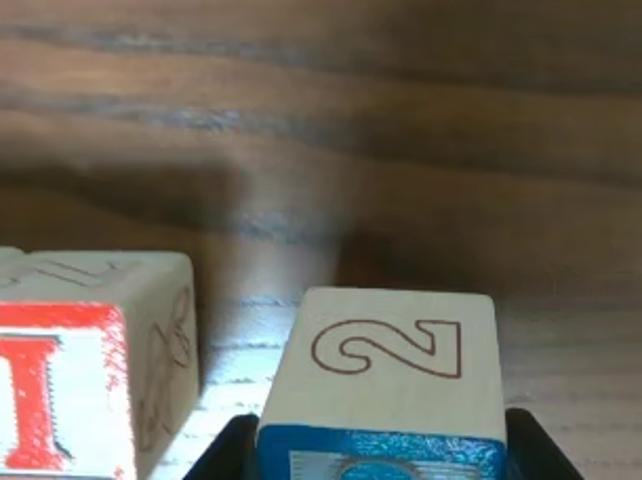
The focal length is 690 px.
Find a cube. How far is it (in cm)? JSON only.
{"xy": [59, 337], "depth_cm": 9.2}
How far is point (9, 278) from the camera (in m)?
0.103
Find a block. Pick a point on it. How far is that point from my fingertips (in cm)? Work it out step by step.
Where the fingertips would meet: at (367, 466), depth ≈ 9.5 cm
Block: at (382, 436), depth ≈ 7.9 cm
Ahead = object depth - fingertip depth = 7.9 - 9.5 = -1.6 cm
Right of the fingertips ≈ 0.2 cm
Down from the fingertips ≈ -0.9 cm
Straight-line distance = √(ahead² + right² + down²) = √((-1.6)² + 0.2² + (-0.9)²) = 1.8 cm
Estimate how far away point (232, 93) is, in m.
0.115
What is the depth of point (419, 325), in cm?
9.8
